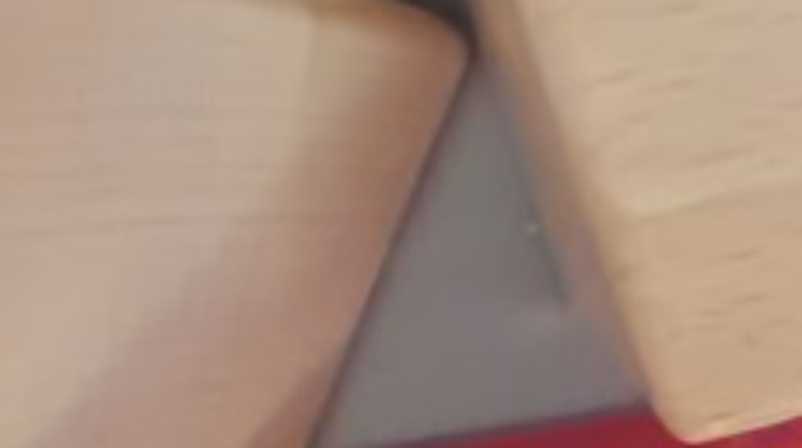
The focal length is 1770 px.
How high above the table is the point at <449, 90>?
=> ~0.000 m
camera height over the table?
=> ~0.102 m
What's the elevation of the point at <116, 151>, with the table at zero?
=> ~0.019 m
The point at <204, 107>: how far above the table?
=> ~0.016 m
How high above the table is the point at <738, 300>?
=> ~0.022 m
